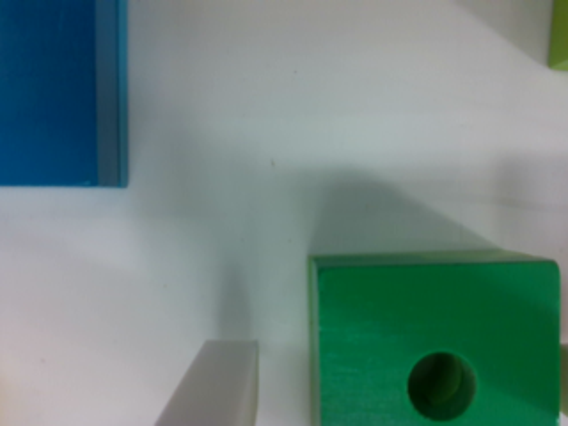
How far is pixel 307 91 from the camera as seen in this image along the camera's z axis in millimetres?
160

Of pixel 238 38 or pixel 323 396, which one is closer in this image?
pixel 323 396

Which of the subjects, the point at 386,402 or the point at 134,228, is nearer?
the point at 386,402

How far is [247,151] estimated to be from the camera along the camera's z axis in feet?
0.524

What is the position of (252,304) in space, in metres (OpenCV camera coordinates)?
(-0.010, 0.028, 0.162)

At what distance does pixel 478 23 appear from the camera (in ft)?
0.527

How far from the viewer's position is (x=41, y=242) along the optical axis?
0.158 metres

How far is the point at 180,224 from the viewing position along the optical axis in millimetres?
160

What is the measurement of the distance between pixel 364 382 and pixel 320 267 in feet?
0.097

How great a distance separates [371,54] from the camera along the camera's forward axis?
16.0cm

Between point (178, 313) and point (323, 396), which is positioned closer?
point (323, 396)

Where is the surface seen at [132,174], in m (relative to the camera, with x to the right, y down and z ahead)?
(-0.045, -0.011, 0.159)

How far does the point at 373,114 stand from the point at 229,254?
2.34 inches

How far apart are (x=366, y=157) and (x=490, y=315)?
5.6cm

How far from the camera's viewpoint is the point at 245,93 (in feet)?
0.521

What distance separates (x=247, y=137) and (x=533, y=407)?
103 mm

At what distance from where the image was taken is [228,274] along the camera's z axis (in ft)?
0.529

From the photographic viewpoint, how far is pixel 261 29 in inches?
6.23

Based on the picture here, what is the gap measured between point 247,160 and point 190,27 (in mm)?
41

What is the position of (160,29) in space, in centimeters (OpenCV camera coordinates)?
(-3.6, -5.2, 15.7)

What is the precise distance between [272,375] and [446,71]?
104 mm
